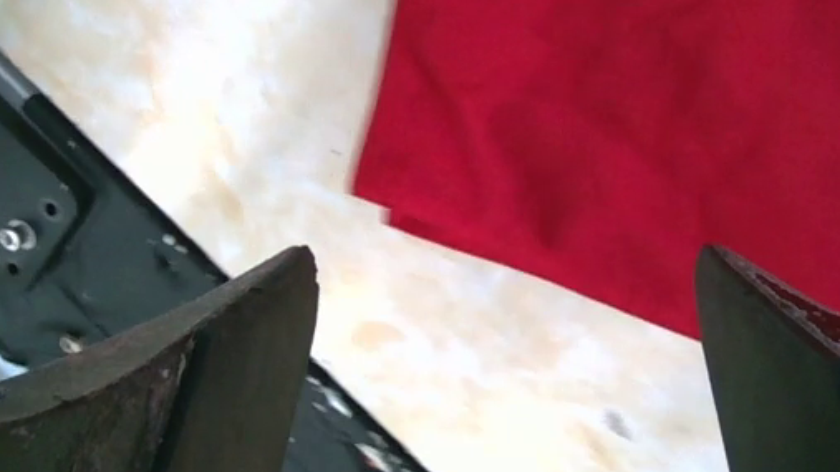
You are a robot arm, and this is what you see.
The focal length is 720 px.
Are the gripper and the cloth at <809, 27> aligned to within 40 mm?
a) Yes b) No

b

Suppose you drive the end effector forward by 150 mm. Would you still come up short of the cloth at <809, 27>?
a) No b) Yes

a

